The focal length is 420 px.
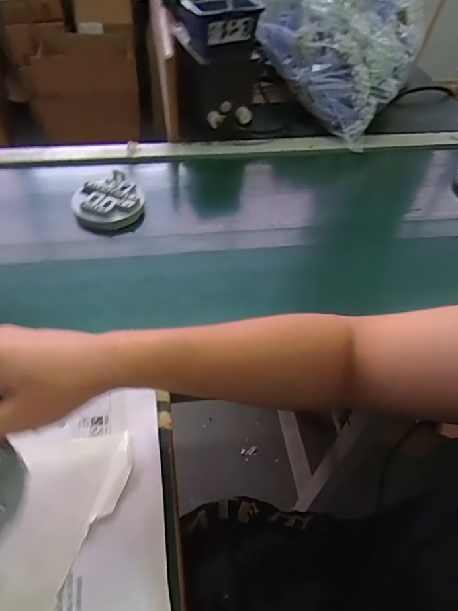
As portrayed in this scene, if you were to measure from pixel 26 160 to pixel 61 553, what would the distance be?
2.032ft

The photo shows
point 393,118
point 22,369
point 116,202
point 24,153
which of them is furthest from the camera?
point 393,118

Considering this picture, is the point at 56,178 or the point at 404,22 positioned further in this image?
the point at 404,22

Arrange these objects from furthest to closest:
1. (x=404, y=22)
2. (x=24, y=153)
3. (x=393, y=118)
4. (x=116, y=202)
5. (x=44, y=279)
1. (x=393, y=118)
2. (x=404, y=22)
3. (x=24, y=153)
4. (x=116, y=202)
5. (x=44, y=279)

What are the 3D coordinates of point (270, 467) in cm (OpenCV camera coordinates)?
(11.5, 47.1, 116.2)

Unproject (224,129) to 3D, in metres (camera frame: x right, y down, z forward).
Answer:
(-0.011, -0.295, 0.778)

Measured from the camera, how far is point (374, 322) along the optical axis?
37.3 centimetres

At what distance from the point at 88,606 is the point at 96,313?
1.194 feet

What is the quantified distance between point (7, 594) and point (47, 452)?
118 millimetres

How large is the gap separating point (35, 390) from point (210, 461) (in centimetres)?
95.8

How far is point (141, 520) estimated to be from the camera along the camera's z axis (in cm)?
34.1

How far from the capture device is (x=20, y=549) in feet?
1.048

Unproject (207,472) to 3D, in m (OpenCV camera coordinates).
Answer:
(-0.064, 0.479, 1.138)

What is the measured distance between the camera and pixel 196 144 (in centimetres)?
77.1

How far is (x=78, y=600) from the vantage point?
0.300 metres

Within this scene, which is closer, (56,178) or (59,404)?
(59,404)

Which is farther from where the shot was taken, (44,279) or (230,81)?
(230,81)

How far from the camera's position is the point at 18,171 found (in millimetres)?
712

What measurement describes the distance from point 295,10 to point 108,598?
0.914 meters

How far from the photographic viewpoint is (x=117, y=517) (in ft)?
1.124

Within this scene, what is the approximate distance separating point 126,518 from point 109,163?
0.583 metres

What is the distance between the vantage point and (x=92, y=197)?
2.074 ft

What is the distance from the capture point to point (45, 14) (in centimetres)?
187.4
